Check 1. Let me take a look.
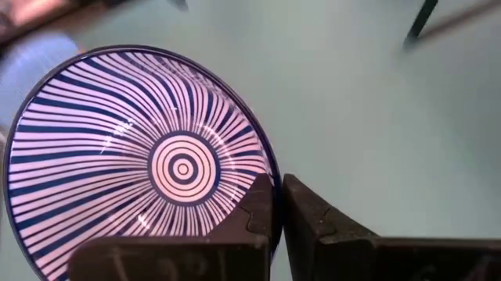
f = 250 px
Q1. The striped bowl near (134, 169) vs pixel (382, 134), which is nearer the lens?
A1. The striped bowl near (134, 169)

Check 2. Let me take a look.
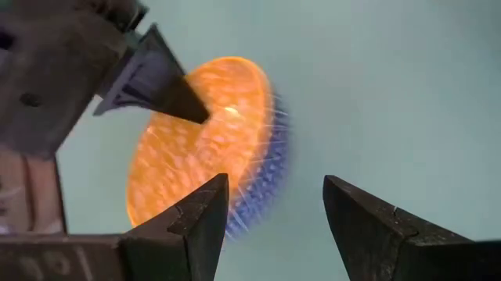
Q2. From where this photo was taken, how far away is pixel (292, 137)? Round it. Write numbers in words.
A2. Nine inches

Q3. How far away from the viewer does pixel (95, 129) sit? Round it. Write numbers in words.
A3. Fourteen inches

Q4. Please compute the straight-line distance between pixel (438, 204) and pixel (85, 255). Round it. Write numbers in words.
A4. Nine inches

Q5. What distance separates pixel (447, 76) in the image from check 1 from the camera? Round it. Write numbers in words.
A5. Nine inches

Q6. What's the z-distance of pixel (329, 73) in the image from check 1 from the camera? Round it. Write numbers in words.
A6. Eleven inches

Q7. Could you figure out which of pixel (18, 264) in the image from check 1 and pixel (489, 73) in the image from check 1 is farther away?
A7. Pixel (18, 264) in the image from check 1

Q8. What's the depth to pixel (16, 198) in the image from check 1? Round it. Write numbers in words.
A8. Five inches

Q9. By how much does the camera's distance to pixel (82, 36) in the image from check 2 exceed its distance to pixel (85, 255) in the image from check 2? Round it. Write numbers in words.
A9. Four inches

